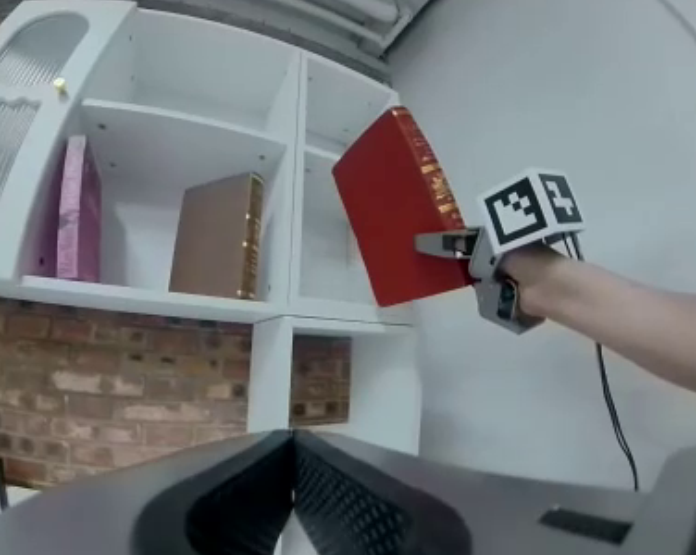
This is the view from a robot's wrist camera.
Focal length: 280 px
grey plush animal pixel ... No grey plush animal in this image.
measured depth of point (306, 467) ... 3.5 inches.
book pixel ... (387, 206)
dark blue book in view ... No.
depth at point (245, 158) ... 20.2 inches.
